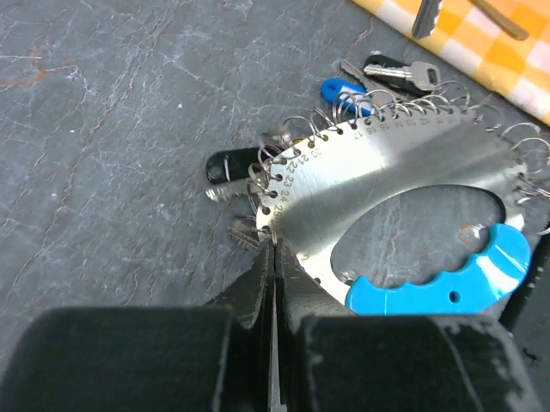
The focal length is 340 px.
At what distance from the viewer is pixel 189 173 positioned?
191 millimetres

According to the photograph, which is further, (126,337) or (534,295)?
(534,295)

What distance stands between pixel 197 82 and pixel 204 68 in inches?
0.48

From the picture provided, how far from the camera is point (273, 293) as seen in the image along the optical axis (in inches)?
3.76

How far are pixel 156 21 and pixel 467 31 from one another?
8.41 inches

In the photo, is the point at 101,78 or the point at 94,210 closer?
the point at 94,210

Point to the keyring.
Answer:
[379,185]

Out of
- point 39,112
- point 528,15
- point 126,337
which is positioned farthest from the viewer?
point 528,15

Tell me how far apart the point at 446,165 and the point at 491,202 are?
37 millimetres

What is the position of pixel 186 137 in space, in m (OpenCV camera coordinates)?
(-0.055, -0.041, 0.197)

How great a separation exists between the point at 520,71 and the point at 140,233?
25.9 cm

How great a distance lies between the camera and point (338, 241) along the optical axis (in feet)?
0.61

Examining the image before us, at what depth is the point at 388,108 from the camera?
0.661 ft

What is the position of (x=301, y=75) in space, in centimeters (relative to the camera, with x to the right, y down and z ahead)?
(1.4, -8.6, 21.9)

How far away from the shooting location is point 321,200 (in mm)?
184

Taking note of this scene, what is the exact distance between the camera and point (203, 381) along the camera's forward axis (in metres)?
0.03

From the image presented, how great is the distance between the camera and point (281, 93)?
0.21 m

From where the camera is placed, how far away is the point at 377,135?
0.20 m
